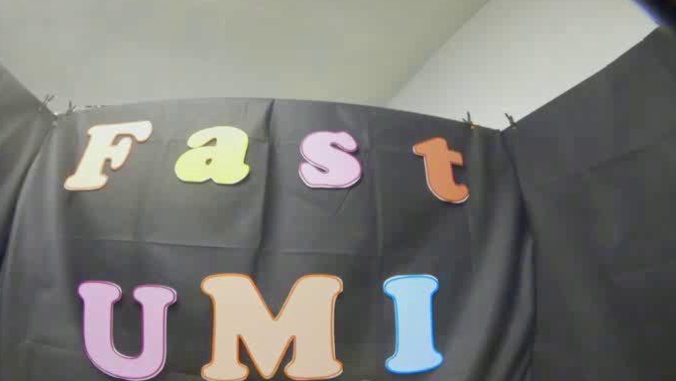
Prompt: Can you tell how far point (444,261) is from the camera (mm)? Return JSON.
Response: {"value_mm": 821}

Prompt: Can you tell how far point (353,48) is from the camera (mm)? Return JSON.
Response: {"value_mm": 1909}

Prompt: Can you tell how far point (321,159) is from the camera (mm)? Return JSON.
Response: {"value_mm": 906}

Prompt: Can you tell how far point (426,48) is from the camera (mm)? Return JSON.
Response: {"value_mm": 1901}

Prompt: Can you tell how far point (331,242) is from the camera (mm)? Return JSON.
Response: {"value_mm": 781}

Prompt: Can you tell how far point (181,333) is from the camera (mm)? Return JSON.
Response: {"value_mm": 599}

